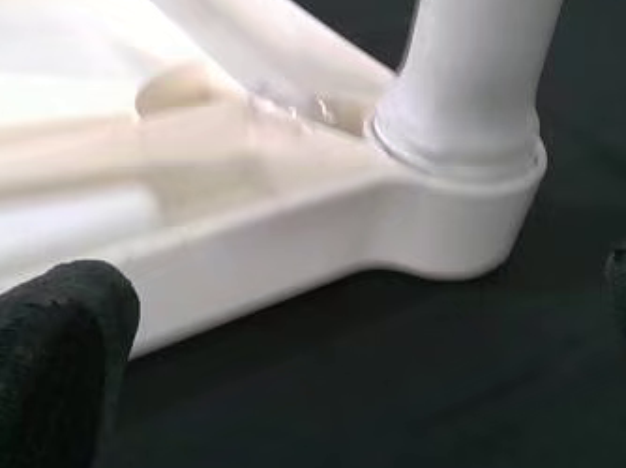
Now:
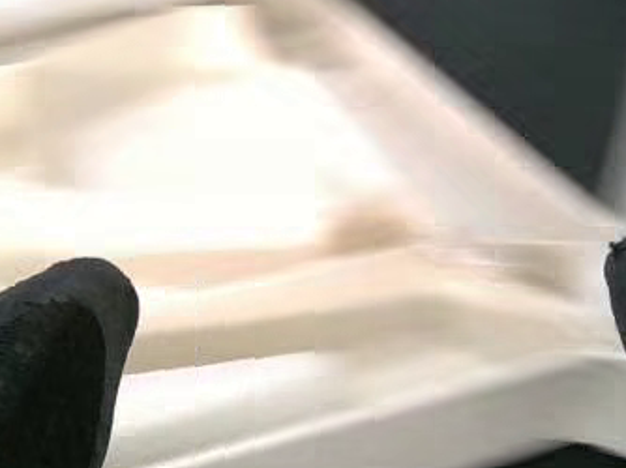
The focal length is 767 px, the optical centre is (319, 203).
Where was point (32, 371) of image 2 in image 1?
on the gripper
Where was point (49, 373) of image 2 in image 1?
on the gripper
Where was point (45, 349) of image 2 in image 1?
on the gripper
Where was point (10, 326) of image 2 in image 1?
on the gripper
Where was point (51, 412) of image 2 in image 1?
on the gripper
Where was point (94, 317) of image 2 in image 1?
on the gripper
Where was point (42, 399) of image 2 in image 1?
on the gripper
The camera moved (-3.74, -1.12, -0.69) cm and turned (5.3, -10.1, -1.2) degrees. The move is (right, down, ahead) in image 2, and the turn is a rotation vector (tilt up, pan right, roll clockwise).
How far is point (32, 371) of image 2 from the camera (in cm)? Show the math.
In image 1: it moves with the camera, so can't triangulate
Depth ≈ 7.1 cm
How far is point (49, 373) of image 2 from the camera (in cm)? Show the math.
In image 1: it moves with the camera, so can't triangulate
Depth ≈ 7.3 cm
